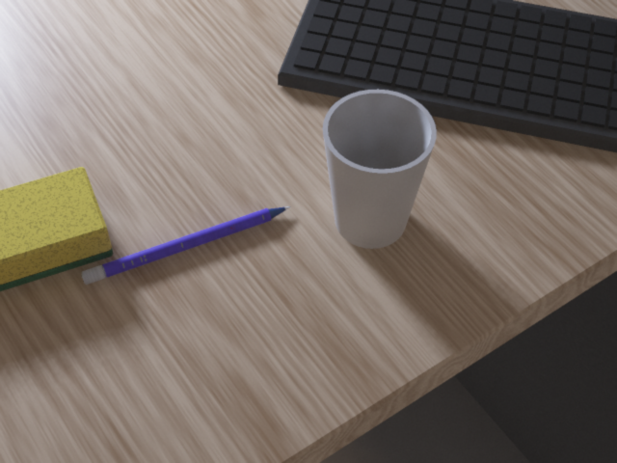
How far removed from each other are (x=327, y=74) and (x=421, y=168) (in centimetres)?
16.6

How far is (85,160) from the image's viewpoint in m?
0.689

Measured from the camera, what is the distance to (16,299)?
619 mm

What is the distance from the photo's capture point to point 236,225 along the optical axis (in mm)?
646

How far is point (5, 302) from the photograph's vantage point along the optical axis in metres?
0.618

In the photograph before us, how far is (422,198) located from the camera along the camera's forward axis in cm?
67.2

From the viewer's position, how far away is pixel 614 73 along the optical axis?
727 mm

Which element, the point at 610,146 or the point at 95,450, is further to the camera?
the point at 610,146

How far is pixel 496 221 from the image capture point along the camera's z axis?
661mm

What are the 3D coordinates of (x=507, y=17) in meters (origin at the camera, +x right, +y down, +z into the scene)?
(0.152, -0.163, 0.761)

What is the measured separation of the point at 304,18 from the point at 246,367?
11.72 inches

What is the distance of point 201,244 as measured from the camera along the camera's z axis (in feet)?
2.111

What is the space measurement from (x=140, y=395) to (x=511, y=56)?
36.8cm

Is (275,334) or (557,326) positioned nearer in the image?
(275,334)

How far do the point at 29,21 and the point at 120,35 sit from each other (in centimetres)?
7.4

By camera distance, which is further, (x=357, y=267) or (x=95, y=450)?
(x=357, y=267)

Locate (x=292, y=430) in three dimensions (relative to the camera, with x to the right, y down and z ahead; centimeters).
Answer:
(-0.9, 11.4, 56.7)
